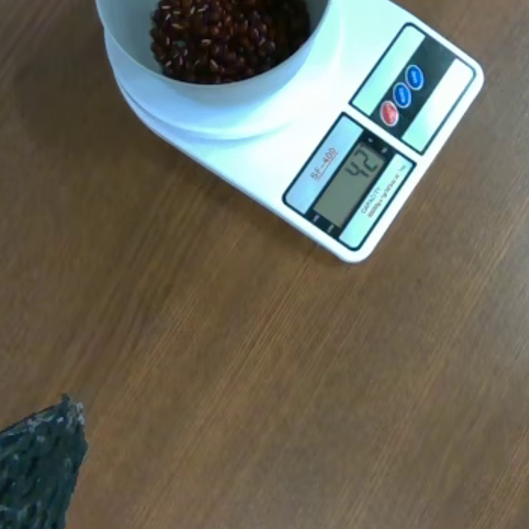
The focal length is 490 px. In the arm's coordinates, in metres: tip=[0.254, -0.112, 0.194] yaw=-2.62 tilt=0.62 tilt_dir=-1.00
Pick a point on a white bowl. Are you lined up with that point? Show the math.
White bowl: at (126, 21)
Going straight down, the gripper lands at: (329, 376)
Offset right in the image ≈ -0.108 m
Offset up in the image ≈ 0.188 m
Image right, in the arm's axes = (cos(yaw), sin(yaw)) = (cos(-2.62), sin(-2.62)) = (-0.867, -0.498)
Image up, in the arm's axes = (-sin(yaw), cos(yaw)) = (0.498, -0.867)
Move = offset right × image right + offset up × image up = -0.108 × (-0.867, -0.498) + 0.188 × (0.498, -0.867) = (0.187, -0.109) m
New position = tip + move = (0.254, -0.112) + (0.187, -0.109) = (0.441, -0.221) m
Distance to move = √(0.187² + (-0.109)²) = 0.216 m
Lined up (within 0.02 m)? 0.216 ≥ 0.02, so no
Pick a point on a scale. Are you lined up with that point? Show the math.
Scale: at (327, 148)
Going straight down, the gripper lands at: (329, 376)
Offset right in the image ≈ -0.002 m
Offset up in the image ≈ 0.136 m
Image right, in the arm's axes = (cos(yaw), sin(yaw)) = (cos(-2.62), sin(-2.62)) = (-0.867, -0.498)
Image up, in the arm's axes = (-sin(yaw), cos(yaw)) = (0.498, -0.867)
Move = offset right × image right + offset up × image up = -0.002 × (-0.867, -0.498) + 0.136 × (0.498, -0.867) = (0.069, -0.117) m
New position = tip + move = (0.254, -0.112) + (0.069, -0.117) = (0.323, -0.229) m
Distance to move = √(0.069² + (-0.117)²) = 0.136 m
Lined up (within 0.02 m)? 0.136 ≥ 0.02, so no
